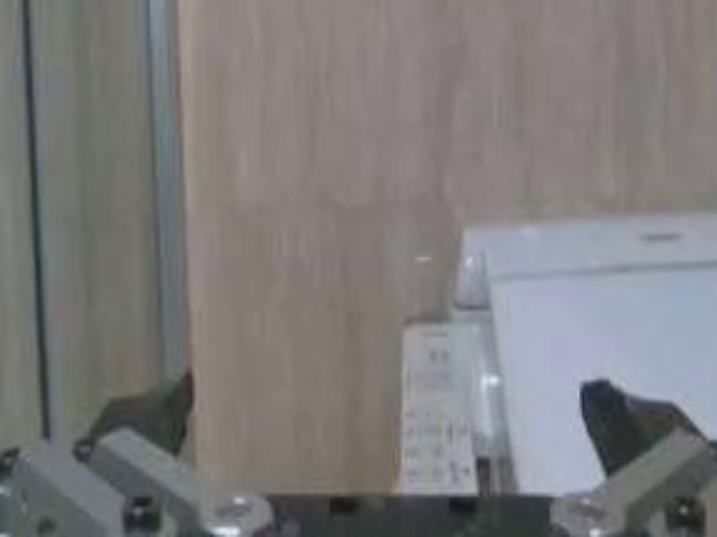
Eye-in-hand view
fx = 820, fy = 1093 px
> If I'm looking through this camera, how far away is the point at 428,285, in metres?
around 1.117 m
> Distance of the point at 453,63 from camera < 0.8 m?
no
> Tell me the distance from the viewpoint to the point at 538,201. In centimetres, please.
around 109.5 cm
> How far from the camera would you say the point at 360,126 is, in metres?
around 1.092 m
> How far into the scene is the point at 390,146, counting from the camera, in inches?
around 43.1 in
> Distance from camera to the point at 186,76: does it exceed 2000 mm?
no
